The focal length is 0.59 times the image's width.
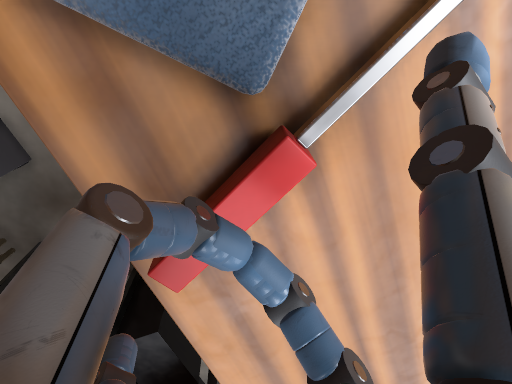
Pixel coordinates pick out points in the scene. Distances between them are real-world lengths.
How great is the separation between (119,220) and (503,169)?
0.101 meters

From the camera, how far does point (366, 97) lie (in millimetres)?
198

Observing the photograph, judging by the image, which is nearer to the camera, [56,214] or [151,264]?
[151,264]

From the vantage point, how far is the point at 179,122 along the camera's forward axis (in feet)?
0.654

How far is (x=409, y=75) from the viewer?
193mm

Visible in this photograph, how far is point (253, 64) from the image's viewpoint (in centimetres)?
16.6

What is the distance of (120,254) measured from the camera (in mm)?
79

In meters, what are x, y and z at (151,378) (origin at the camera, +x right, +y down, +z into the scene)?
(-0.371, 0.663, 1.089)

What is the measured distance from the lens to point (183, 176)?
0.709ft

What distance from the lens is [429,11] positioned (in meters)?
0.162

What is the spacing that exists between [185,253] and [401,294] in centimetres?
22.9

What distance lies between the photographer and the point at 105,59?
18.1cm

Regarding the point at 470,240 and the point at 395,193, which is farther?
the point at 395,193

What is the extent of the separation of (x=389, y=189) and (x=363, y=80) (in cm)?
9.0

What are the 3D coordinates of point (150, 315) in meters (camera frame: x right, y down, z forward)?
(-0.368, 0.431, 1.069)

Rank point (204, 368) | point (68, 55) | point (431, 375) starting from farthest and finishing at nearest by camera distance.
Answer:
point (204, 368), point (68, 55), point (431, 375)

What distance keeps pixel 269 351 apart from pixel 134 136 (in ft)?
0.780

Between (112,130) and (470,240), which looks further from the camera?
(112,130)

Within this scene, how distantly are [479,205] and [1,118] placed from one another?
4.319ft

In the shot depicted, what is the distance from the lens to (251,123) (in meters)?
0.202

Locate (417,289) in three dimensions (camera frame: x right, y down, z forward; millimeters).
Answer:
(145, 88, 275)

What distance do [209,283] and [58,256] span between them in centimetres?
20.3

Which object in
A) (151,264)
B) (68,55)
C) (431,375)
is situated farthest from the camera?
(151,264)
